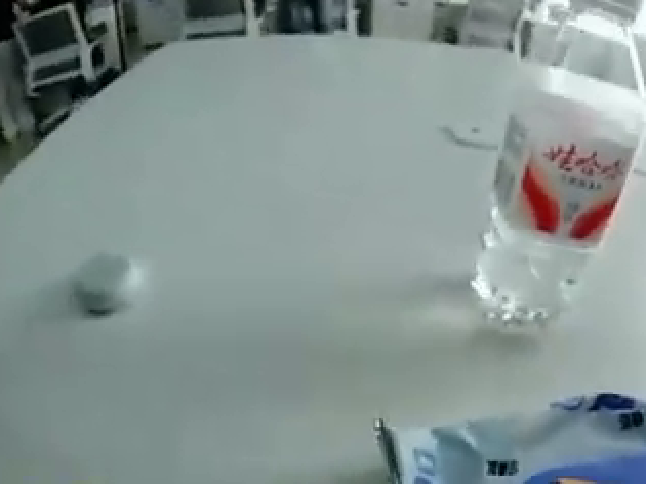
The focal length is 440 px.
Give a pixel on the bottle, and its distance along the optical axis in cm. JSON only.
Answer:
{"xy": [556, 183], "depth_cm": 15.3}

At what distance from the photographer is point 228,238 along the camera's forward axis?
262 mm

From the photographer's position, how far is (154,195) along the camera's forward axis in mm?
306

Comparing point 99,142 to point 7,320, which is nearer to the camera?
point 7,320

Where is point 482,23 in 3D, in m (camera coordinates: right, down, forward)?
(1.162, -1.642, 2.771)

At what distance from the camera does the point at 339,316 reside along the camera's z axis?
21.2 centimetres

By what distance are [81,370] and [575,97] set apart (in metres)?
0.241

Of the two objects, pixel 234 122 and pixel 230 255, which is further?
pixel 234 122

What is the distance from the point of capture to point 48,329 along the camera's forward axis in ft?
0.646

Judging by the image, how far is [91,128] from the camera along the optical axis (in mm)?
440

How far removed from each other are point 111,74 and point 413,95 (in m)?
3.005

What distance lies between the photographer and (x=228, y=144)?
378 millimetres

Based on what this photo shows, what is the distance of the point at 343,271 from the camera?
240mm

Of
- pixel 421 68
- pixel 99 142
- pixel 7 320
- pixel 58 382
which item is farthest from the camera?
pixel 421 68

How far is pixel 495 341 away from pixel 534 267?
0.147ft

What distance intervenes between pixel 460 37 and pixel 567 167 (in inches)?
126.24

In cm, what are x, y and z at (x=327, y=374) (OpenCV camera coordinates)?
(0.2, 5.7, 18.3)

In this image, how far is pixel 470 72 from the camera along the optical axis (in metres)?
0.671
